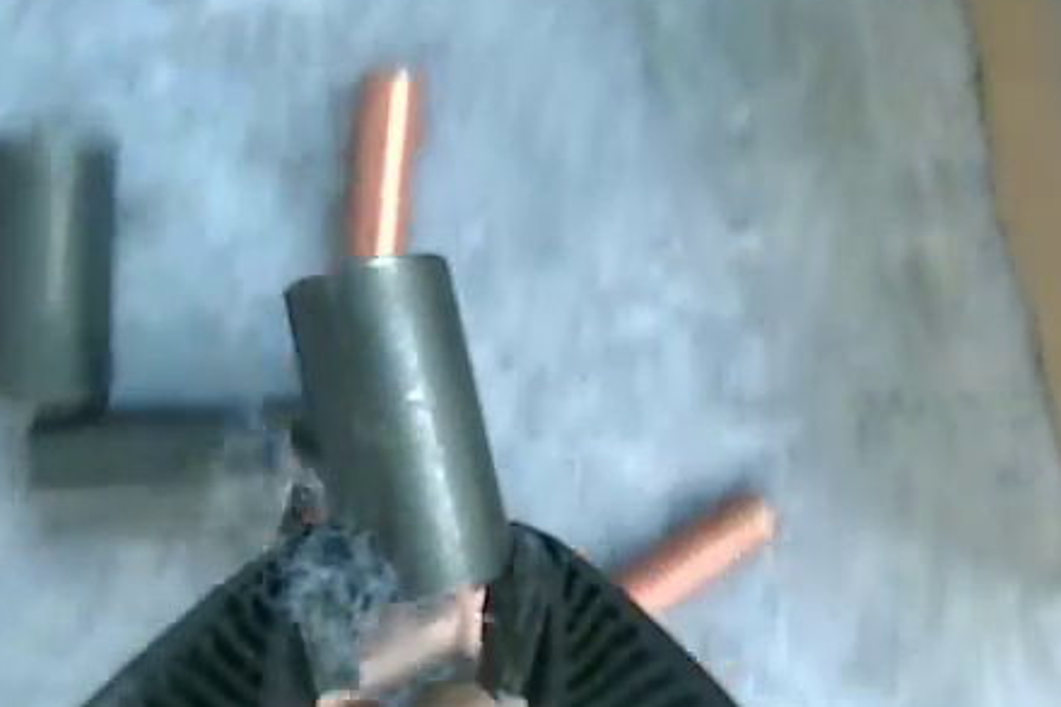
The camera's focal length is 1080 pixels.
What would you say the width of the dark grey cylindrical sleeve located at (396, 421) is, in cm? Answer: 1.5 centimeters.
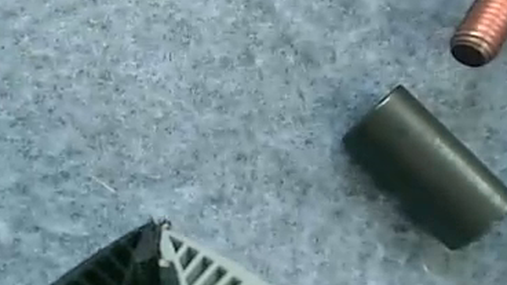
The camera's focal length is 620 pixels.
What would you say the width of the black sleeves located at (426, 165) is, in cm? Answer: 1.6 centimeters.
